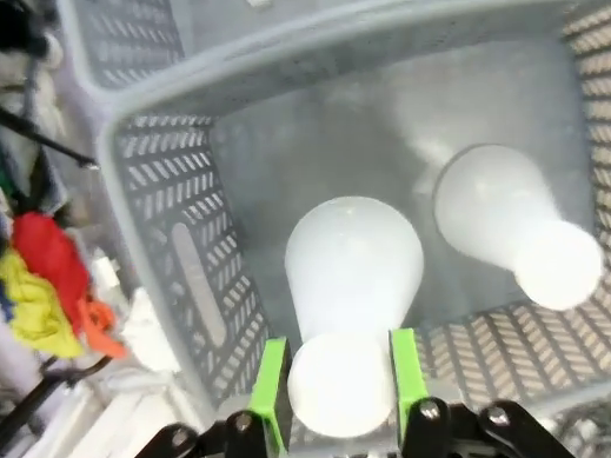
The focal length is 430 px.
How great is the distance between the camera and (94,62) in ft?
0.615

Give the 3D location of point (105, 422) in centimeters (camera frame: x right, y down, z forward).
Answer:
(-74.2, 70.9, 134.9)

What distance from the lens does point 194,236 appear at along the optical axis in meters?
0.264

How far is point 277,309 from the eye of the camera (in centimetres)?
34.2

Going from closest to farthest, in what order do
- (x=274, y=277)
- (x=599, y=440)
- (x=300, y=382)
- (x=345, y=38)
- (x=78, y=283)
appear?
(x=300, y=382), (x=345, y=38), (x=274, y=277), (x=599, y=440), (x=78, y=283)

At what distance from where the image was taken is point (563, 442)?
0.467 meters

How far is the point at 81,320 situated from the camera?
1.186 m

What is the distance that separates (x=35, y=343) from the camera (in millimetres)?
1208

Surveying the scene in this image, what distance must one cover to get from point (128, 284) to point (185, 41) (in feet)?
4.014

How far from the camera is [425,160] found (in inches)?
11.58

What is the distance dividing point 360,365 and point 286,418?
0.029 meters

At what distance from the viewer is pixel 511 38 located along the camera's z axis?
0.838 ft

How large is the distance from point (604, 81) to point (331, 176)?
20.8 centimetres

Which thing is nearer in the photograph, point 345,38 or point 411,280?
point 345,38

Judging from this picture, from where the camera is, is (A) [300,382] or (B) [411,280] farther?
(B) [411,280]

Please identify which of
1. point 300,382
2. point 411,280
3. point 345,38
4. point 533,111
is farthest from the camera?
point 533,111

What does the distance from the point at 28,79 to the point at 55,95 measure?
121 millimetres

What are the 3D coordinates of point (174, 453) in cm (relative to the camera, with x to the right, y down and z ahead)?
(-3.3, 5.7, 9.5)

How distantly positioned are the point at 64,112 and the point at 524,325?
143.8cm

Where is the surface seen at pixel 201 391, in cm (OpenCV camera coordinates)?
(-6.1, 9.5, 23.3)

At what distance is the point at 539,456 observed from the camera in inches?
3.00

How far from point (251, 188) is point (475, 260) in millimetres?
178
